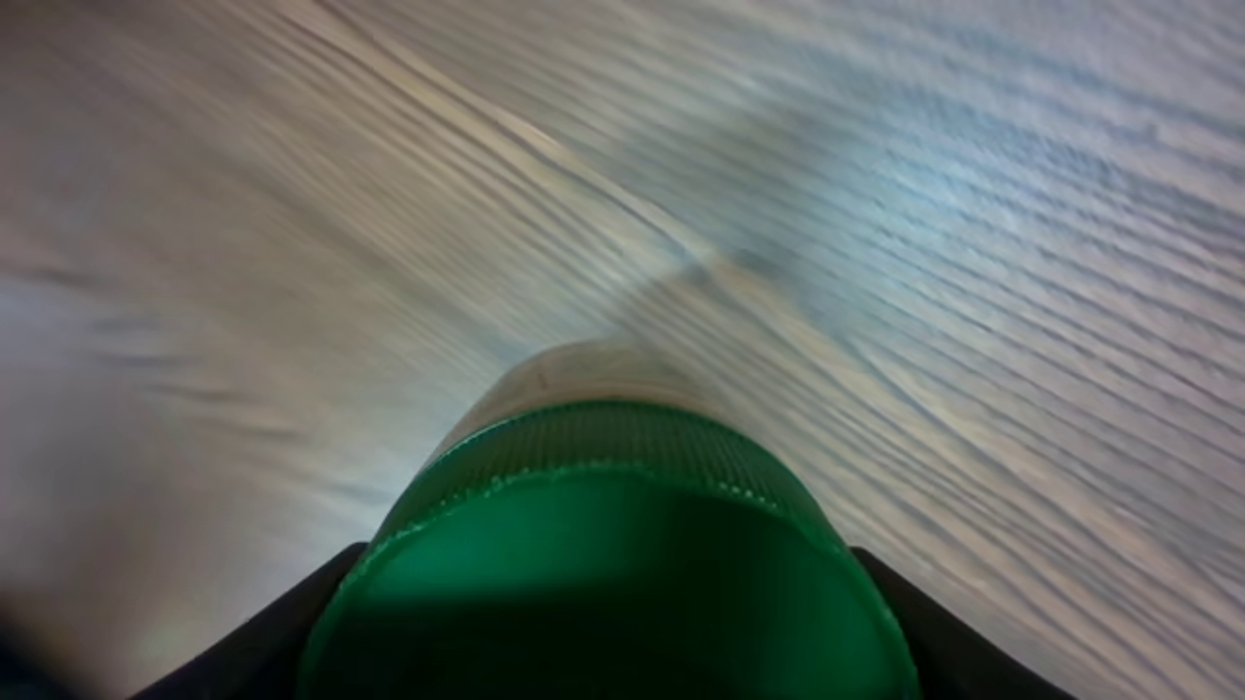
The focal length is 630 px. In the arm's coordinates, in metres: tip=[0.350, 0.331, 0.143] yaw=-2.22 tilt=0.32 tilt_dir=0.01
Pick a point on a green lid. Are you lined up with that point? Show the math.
Green lid: at (607, 560)
Spot straight below the gripper: (698, 374)
Gap right in the image ≈ 0.005 m, ignoring height (the point only appears left of the landing spot because of the viewpoint)
Gap up in the image ≈ 0.018 m, ignoring height (the point only appears below the landing spot because of the viewpoint)
Image right, in the arm's axes = (cos(yaw), sin(yaw)) = (cos(-2.22), sin(-2.22)) = (-0.605, -0.797)
Image up, in the arm's axes = (-sin(yaw), cos(yaw)) = (0.797, -0.605)
Move = gap right · image right + gap up · image up = 0.005 · (-0.605, -0.797) + 0.018 · (0.797, -0.605) = (0.011, -0.015) m
New position = tip + move = (0.350, 0.331) + (0.011, -0.015) = (0.361, 0.316) m
Length of the move = √(0.011² + (-0.015)²) = 0.019 m
Lined up (within 0.02 m)? 0.019 < 0.02, so yes
